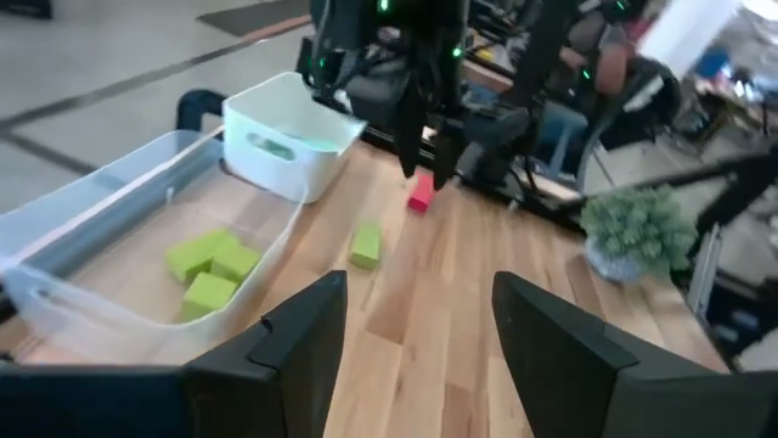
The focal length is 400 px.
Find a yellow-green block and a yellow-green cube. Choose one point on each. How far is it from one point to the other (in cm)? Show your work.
Yellow-green block: pixel (236, 259), depth ≈ 33.0 cm
Yellow-green cube: pixel (190, 256), depth ≈ 33.2 cm
Offset in the image plane ≈ 4.1 cm
Depth offset = 33.2 - 33.0 = 0.2 cm
Straight-line distance = √(offset in the image plane² + depth offset²) = √(4.1² + 0.2²) = 4.1 cm
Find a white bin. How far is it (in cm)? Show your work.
Position in the image: (289, 138)
Opposite edges: (232, 97), (336, 174)
Size in the image = √((336 - 232)² + (174 - 97)²) = 129 px
Real size ≈ 15.0 cm
Distance from the camera = focal length · real size / size in the image = 400 · 15.0 / 129 = 46.5 cm
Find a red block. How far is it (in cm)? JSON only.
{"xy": [422, 194], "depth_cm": 56.9}
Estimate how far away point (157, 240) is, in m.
0.356
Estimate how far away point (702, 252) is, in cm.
63.9
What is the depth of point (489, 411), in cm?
34.1
